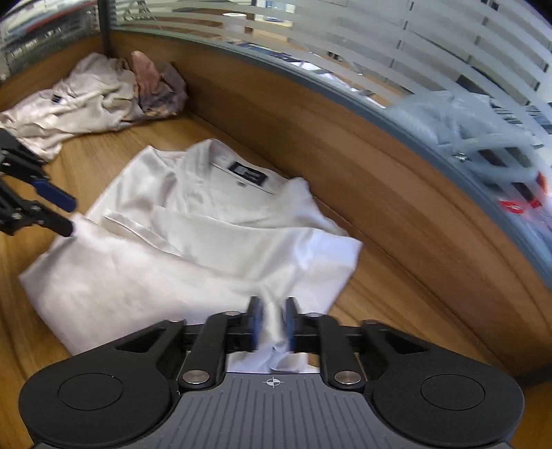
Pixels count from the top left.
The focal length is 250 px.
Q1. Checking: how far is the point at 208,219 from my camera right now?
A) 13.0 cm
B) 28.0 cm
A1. B)

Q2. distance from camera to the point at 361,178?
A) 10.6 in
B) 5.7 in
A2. A)

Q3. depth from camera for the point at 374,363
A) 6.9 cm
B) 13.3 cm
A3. A)

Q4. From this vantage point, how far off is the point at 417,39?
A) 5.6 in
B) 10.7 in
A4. A)

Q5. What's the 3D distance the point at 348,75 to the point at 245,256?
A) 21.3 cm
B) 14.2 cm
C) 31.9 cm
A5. A)

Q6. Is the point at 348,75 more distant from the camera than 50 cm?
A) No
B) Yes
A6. A)

